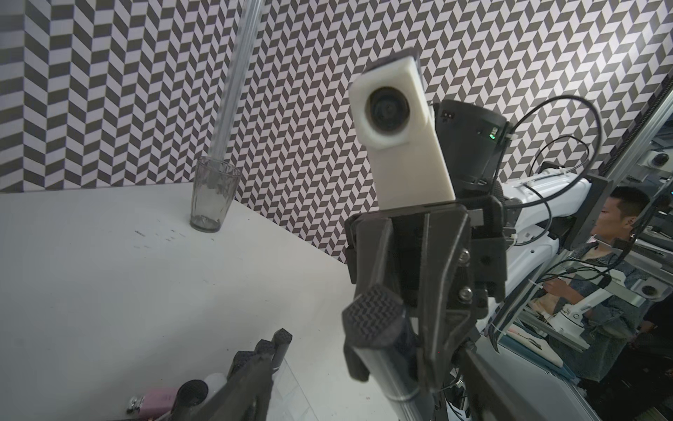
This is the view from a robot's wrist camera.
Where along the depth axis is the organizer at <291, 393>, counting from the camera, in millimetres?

Roughly 319 millimetres.

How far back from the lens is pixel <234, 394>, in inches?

Roughly 2.8 inches.

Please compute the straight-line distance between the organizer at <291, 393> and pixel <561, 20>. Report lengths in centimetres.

Roughly 86.9 centimetres.

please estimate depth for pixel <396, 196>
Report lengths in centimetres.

Roughly 15.3 centimetres.

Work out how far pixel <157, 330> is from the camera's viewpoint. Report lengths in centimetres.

Roughly 30.8 centimetres.

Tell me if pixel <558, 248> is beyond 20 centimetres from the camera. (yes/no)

Yes.

